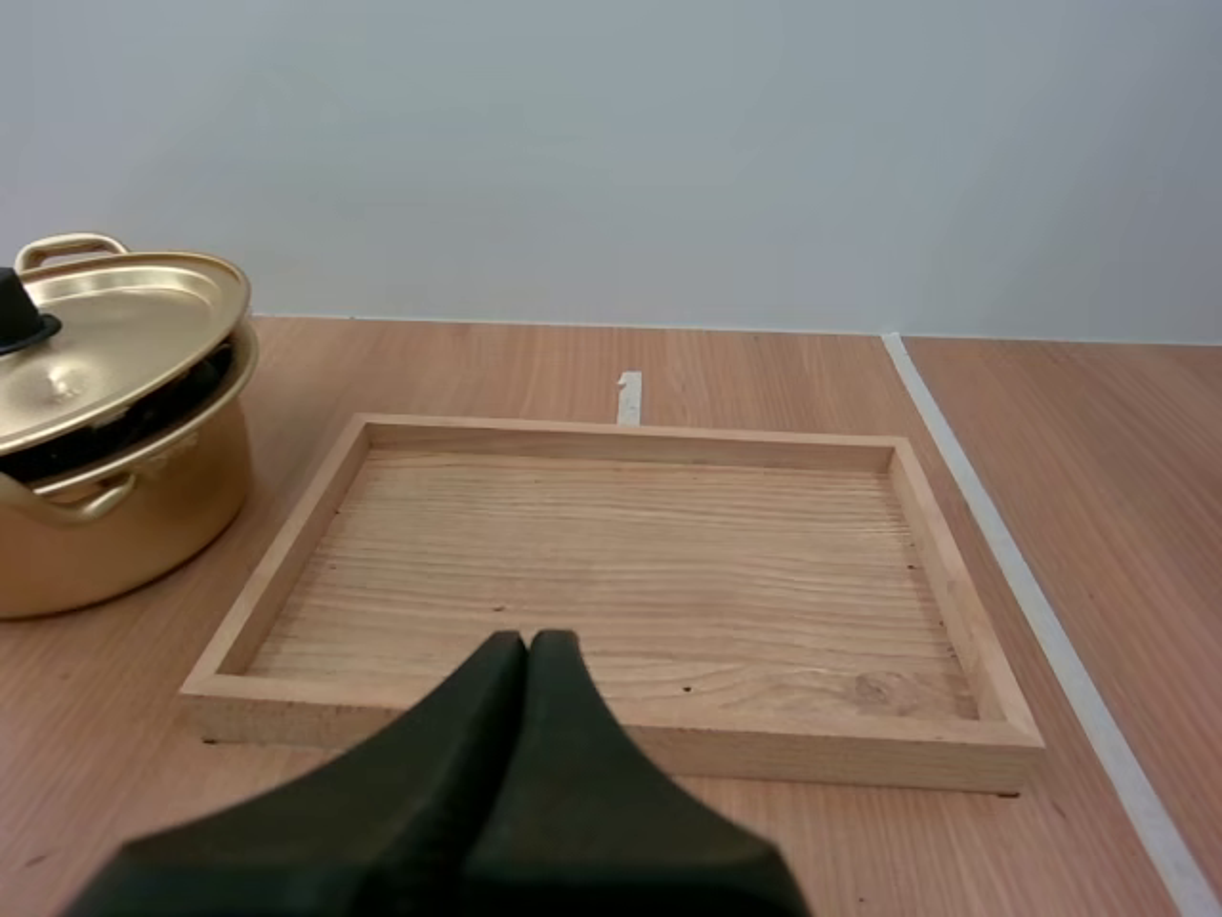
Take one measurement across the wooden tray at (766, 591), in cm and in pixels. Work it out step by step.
Real size ≈ 25.8 cm
Edge pixels: (253, 576), (985, 617)
Size in pixels = √((985 − 253)² + (617 − 576)²) = 733 px
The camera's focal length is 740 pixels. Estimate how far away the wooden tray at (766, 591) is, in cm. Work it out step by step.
Distance from the camera = focal length × real size / size in pixels = 740 × 25.8 / 733 = 26.0 cm
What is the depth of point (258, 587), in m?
0.260
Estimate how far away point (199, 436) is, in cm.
27.8
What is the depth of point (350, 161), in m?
0.427
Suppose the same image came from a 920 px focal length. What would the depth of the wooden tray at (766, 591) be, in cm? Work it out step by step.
Distance from the camera = focal length × real size / size in pixels = 920 × 25.8 / 733 = 32.4 cm
